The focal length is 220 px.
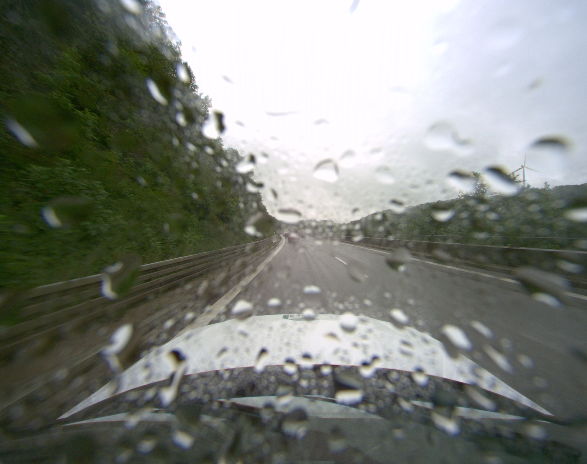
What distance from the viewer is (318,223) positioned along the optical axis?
48.4 m

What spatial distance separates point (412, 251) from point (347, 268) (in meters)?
7.87

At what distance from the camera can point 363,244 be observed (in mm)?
23997

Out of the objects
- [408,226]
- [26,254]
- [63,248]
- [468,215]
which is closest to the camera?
[26,254]

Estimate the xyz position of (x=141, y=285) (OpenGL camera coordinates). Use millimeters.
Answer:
(-3055, -1061, -4292)

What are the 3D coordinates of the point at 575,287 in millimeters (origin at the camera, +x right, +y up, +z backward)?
(7018, -1411, -5552)

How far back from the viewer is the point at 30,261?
4.24m

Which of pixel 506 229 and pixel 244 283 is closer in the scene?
pixel 244 283

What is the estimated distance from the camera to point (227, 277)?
7.31m

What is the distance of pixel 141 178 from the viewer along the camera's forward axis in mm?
11305

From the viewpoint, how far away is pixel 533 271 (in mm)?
7099

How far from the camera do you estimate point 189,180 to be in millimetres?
15604

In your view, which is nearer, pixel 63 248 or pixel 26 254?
pixel 26 254

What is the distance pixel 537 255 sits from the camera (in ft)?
23.8

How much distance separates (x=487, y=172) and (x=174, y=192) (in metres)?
26.9

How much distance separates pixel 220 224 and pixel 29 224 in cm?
1069

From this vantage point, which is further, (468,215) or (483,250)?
(468,215)

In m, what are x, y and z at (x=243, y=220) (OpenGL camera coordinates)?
(-5.26, 1.02, -21.32)

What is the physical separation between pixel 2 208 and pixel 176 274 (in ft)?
11.9

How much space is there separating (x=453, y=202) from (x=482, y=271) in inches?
726

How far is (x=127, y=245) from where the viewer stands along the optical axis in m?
6.22

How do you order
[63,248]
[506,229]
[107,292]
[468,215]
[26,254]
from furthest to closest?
[468,215] > [506,229] > [63,248] > [26,254] > [107,292]

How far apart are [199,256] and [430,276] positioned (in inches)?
300
